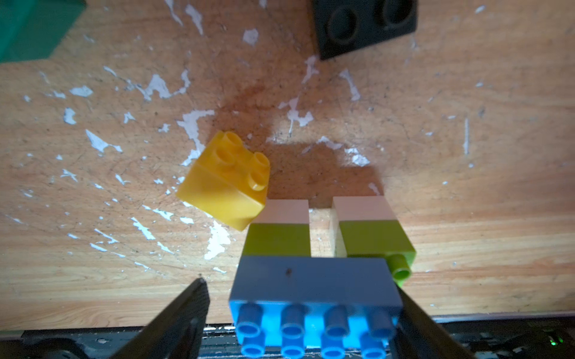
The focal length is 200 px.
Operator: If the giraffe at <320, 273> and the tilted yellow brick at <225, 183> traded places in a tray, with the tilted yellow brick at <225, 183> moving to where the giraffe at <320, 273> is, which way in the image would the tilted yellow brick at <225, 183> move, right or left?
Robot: right
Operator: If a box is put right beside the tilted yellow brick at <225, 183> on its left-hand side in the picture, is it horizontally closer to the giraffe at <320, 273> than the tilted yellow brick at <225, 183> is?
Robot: no
